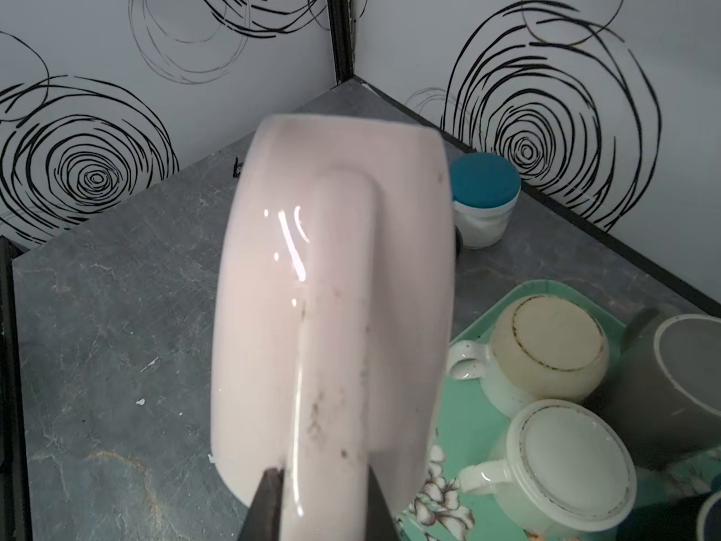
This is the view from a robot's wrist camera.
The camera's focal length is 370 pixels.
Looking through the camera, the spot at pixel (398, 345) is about 9.5cm away.
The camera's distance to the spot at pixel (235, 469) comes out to 10.4cm.
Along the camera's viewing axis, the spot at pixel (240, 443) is 10.0cm out.
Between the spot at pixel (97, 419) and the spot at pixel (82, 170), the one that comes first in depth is the spot at pixel (97, 419).
